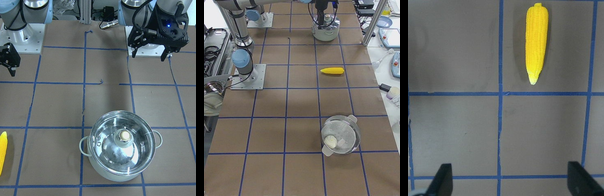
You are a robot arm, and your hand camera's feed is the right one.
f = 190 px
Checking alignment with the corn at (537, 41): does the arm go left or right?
Right.
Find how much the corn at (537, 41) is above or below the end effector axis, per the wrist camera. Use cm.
Up 16.1 centimetres.
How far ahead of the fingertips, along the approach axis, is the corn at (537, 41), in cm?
Around 30.1 centimetres.
